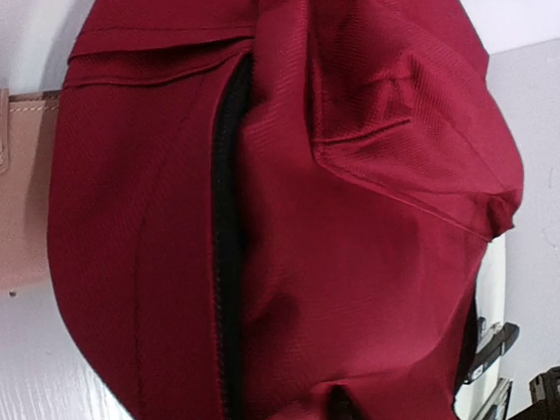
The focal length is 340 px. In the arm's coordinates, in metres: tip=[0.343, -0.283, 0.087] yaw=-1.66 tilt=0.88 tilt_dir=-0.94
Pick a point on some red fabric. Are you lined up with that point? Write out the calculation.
Red fabric: pixel (379, 171)
Where the gripper would land if lowered vertically: (160, 339)
Offset right in the picture ≈ 0.032 m
Offset up in the picture ≈ 0.071 m
Picture right, in the arm's axes = (cos(yaw), sin(yaw)) = (cos(-1.66), sin(-1.66)) = (-0.089, -0.996)
Picture up, in the arm's axes = (-sin(yaw), cos(yaw)) = (0.996, -0.089)
Move = offset right × picture right + offset up × picture up = 0.032 × (-0.089, -0.996) + 0.071 × (0.996, -0.089) = (0.068, -0.038) m
Target = tip + move = (0.343, -0.283) + (0.068, -0.038) = (0.411, -0.321) m
Length of the move = √(0.068² + (-0.038)²) = 0.078 m
Lined up (within 0.02 m)? 0.078 ≥ 0.02, so no
